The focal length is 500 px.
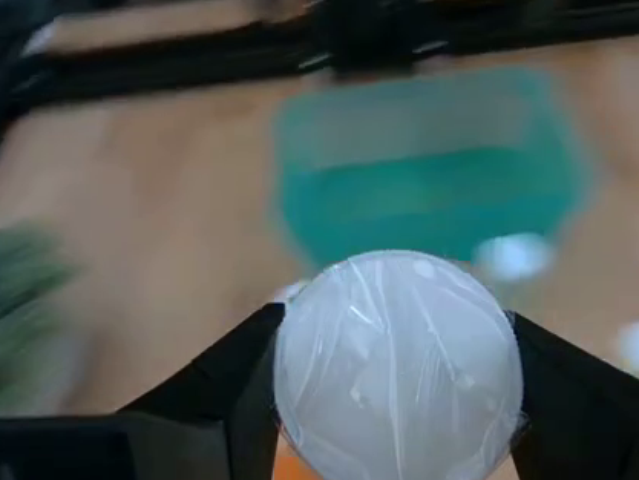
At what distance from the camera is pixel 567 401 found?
0.223ft

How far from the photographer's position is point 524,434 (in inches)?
3.19

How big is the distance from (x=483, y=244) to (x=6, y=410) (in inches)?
10.88

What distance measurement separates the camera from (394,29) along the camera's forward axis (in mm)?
447

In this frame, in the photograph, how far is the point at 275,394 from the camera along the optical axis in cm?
8.4

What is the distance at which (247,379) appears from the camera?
0.072 metres

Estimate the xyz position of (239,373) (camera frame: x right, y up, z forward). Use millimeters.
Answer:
(-12, -20, 74)

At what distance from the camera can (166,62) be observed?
1.773 feet

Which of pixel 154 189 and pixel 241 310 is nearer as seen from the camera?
pixel 241 310

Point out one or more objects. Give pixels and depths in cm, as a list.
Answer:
- orange bottle [397,379]: 8.9 cm

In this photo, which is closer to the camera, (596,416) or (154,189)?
(596,416)

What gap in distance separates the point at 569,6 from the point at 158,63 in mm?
430

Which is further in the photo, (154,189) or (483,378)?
(154,189)

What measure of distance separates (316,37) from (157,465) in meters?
0.479

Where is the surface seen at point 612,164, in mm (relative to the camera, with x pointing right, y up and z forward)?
(227, 58, 370)

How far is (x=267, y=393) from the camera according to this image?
8.1 centimetres

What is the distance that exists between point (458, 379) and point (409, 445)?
0.014m

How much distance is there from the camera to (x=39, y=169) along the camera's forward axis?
0.479 meters
